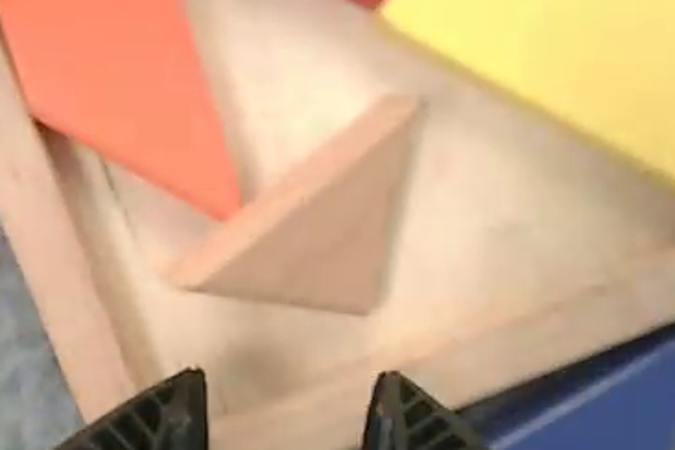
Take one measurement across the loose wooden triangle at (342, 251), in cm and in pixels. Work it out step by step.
Actual span ≈ 2.5 cm
Opposite edges: (283, 175), (379, 299)
Span in pixels = √((379 - 283)² + (299 - 175)²) = 157 px
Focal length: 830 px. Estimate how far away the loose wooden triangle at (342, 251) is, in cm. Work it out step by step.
Depth = focal length × actual span / span in pixels = 830 × 2.5 / 157 = 13.2 cm
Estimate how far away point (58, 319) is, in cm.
12.3
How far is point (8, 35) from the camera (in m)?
0.117
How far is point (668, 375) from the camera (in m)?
0.139
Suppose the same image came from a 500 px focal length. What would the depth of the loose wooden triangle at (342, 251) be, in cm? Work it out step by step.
Depth = focal length × actual span / span in pixels = 500 × 2.5 / 157 = 8.0 cm
